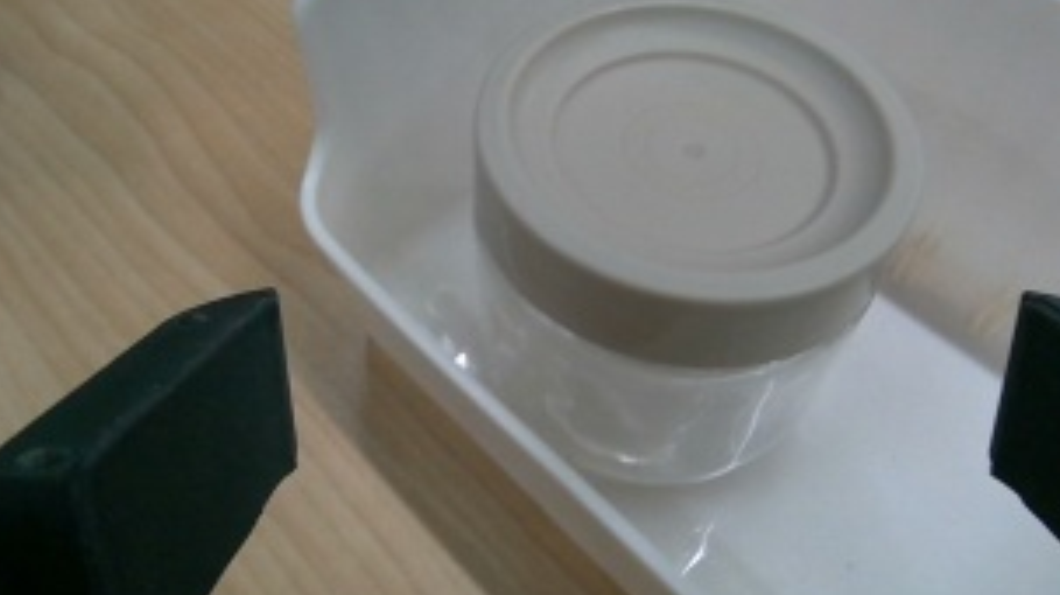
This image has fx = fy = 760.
<question>Would turning the camera left reduce the error in centring the round white lid?
a) yes b) no</question>
<answer>b)</answer>
<question>If you faced the camera, which of your ears, left or right, would be nearer to the round white lid?
a) left b) right</question>
<answer>a)</answer>
